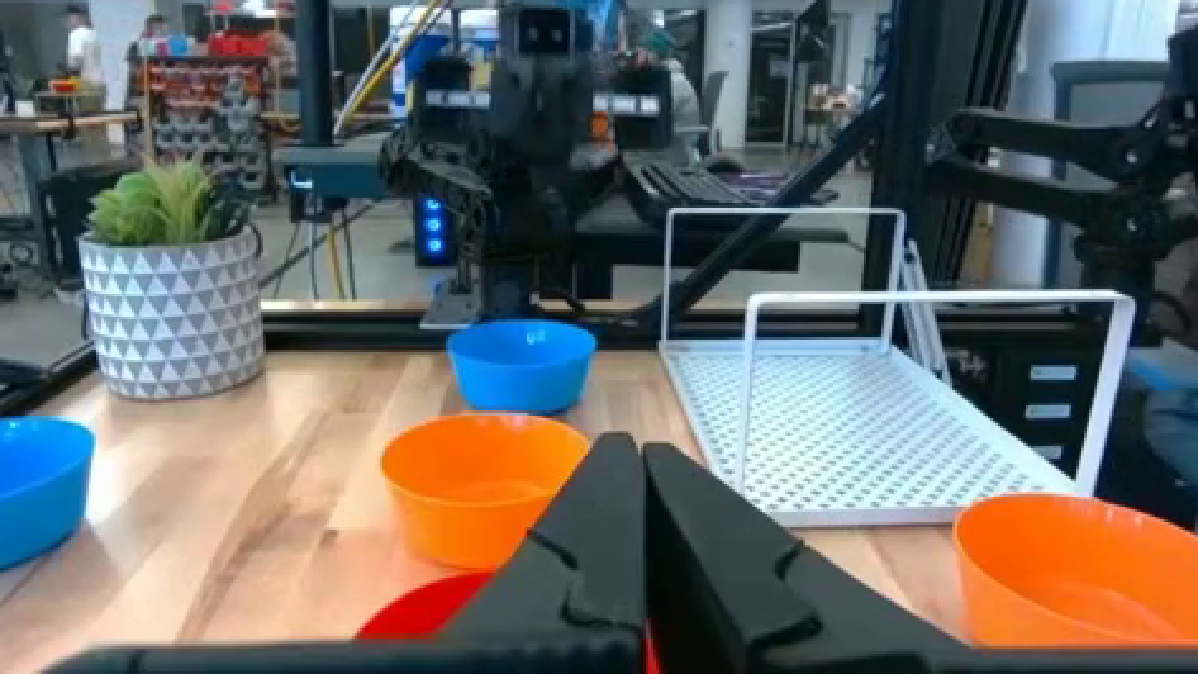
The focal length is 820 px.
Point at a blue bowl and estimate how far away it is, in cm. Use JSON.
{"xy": [502, 388], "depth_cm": 60.1}
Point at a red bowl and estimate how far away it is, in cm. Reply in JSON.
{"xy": [419, 614], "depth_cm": 33.2}
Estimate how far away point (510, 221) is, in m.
0.734
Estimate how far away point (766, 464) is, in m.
0.539
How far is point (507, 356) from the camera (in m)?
0.679
